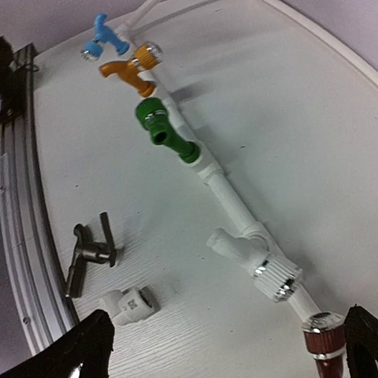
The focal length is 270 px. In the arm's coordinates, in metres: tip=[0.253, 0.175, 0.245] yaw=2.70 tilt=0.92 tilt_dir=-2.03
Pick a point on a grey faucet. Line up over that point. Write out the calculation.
Grey faucet: at (89, 255)
Going straight down, the gripper lands at: (225, 317)
Error right in the image ≈ -0.185 m
Error up in the image ≈ 0.070 m
Image right, in the arm's axes = (cos(yaw), sin(yaw)) = (cos(2.70), sin(2.70)) = (-0.904, 0.427)
Image up, in the arm's axes = (-sin(yaw), cos(yaw)) = (-0.427, -0.904)
Move = error right × image right + error up × image up = -0.185 × (-0.904, 0.427) + 0.070 × (-0.427, -0.904) = (0.137, -0.142) m
New position = tip + move = (0.253, 0.175) + (0.137, -0.142) = (0.390, 0.033) m
Length of the move = √(0.137² + (-0.142)²) = 0.197 m
Lined up to begin with (within 0.02 m)? 0.197 ≥ 0.02, so no
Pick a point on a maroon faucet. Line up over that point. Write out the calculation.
Maroon faucet: at (323, 346)
Going straight down, the gripper lands at: (225, 317)
Error right in the image ≈ 0.079 m
Error up in the image ≈ -0.028 m
Image right, in the arm's axes = (cos(yaw), sin(yaw)) = (cos(2.70), sin(2.70)) = (-0.904, 0.427)
Image up, in the arm's axes = (-sin(yaw), cos(yaw)) = (-0.427, -0.904)
Move = error right × image right + error up × image up = 0.079 × (-0.904, 0.427) + (-0.028) × (-0.427, -0.904) = (-0.059, 0.059) m
New position = tip + move = (0.253, 0.175) + (-0.059, 0.059) = (0.194, 0.234) m
Length of the move = √((-0.059)² + 0.059²) = 0.083 m
Lined up to begin with (within 0.02 m)? 0.083 ≥ 0.02, so no
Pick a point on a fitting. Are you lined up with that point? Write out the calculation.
Fitting: at (128, 302)
Going straight down, the gripper lands at: (225, 317)
Error right in the image ≈ -0.117 m
Error up in the image ≈ 0.012 m
Image right, in the arm's axes = (cos(yaw), sin(yaw)) = (cos(2.70), sin(2.70)) = (-0.904, 0.427)
Image up, in the arm's axes = (-sin(yaw), cos(yaw)) = (-0.427, -0.904)
Move = error right × image right + error up × image up = -0.117 × (-0.904, 0.427) + 0.012 × (-0.427, -0.904) = (0.101, -0.061) m
New position = tip + move = (0.253, 0.175) + (0.101, -0.061) = (0.354, 0.114) m
Length of the move = √(0.101² + (-0.061)²) = 0.118 m
Lined up (within 0.02 m)? 0.118 ≥ 0.02, so no
